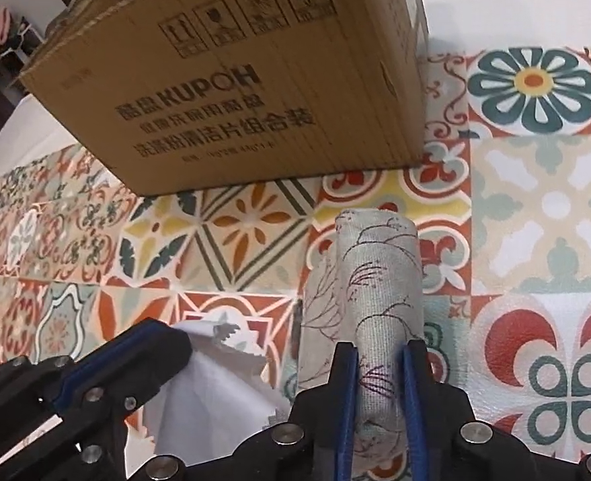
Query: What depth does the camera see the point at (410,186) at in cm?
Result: 22.5 centimetres
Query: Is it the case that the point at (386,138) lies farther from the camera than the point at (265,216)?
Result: No
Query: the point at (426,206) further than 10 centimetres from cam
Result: Yes
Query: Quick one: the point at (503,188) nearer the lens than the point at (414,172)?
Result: Yes
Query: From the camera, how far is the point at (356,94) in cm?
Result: 18.5 centimetres
